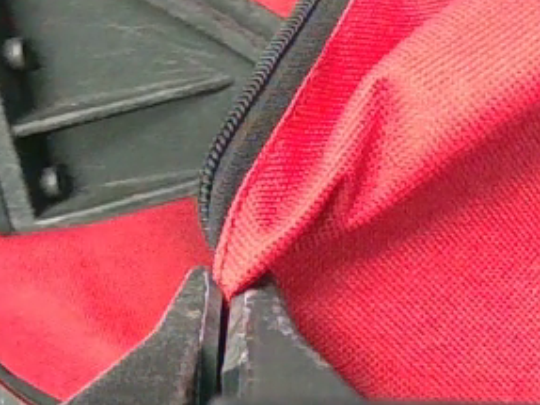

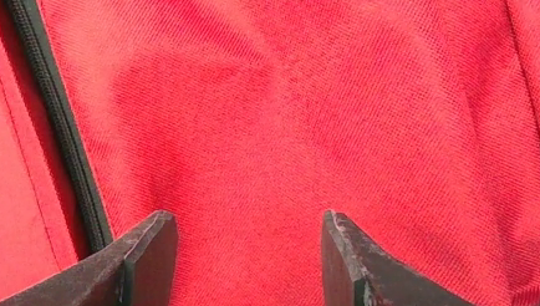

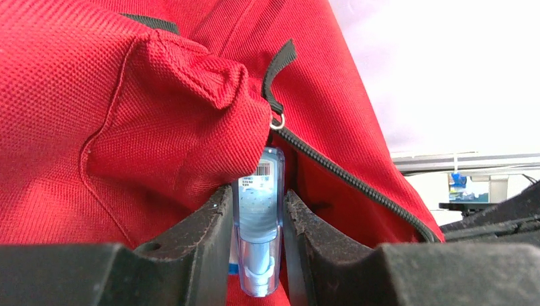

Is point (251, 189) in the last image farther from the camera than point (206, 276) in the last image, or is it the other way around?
Point (251, 189) in the last image.
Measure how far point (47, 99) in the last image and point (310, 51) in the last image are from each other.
Best guess: 11.6 centimetres.
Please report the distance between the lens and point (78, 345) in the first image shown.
Close to 28.6 centimetres.
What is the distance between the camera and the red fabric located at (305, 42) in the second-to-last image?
Roughly 20.0 centimetres from the viewpoint.
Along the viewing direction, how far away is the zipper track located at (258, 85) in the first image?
Somewhere near 15.9 centimetres.
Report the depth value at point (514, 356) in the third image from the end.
Roughly 16.1 centimetres.
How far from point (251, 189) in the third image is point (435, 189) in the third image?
About 59.0 centimetres apart.
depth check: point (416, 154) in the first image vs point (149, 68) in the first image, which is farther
That would be point (149, 68) in the first image.
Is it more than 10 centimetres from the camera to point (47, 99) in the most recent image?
no
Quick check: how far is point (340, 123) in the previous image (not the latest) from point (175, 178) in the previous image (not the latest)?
Just about 6.7 centimetres.
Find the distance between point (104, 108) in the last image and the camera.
Approximately 9.3 centimetres.
